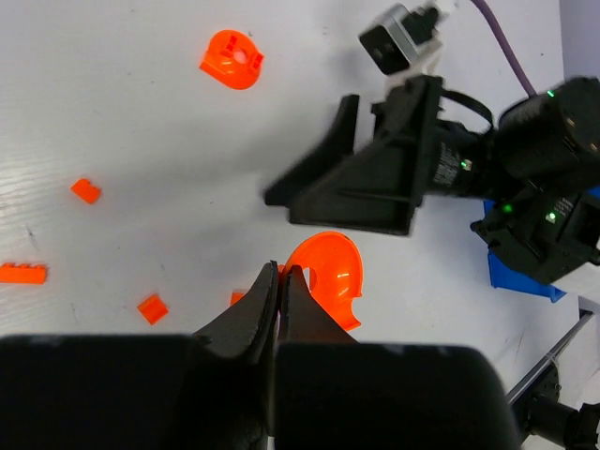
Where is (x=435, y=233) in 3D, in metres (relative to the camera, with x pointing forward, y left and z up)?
(0.460, -0.172, -0.008)

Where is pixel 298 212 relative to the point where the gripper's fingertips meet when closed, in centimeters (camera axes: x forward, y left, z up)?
(8.1, -0.6, 2.7)

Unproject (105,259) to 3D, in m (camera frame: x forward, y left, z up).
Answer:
(0.258, 0.137, -0.023)

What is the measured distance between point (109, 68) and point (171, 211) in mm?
107

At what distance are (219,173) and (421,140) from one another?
159mm

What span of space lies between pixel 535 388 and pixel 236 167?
0.643m

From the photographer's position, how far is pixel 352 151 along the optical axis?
1.054ft

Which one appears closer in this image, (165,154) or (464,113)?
(165,154)

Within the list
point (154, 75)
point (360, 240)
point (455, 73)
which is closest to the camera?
point (154, 75)

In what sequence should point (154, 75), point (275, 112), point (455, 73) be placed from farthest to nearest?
point (455, 73) > point (275, 112) > point (154, 75)

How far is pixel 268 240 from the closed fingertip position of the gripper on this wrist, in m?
0.181

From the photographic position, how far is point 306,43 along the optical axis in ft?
1.113

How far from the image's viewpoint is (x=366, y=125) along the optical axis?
0.387 metres

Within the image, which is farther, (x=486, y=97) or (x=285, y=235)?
(x=486, y=97)

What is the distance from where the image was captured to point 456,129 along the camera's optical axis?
0.284 meters

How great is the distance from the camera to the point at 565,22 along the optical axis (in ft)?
2.109

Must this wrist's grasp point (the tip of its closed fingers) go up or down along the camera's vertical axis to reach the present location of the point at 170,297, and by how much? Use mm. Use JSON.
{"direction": "down", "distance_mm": 37}

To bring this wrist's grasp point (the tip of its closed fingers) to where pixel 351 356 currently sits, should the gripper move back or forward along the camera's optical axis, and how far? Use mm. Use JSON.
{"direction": "back", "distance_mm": 116}

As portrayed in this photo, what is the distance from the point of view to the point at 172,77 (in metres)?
0.275

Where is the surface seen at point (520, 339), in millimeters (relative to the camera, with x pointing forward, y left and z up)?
(601, -368, -186)

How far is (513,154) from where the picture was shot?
0.260 metres

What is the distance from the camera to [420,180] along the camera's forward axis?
0.236 metres

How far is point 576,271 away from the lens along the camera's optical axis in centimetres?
29.2

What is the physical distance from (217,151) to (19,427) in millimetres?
283

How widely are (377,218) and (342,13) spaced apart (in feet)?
0.775

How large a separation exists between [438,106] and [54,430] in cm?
24.4

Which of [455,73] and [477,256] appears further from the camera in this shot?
[477,256]
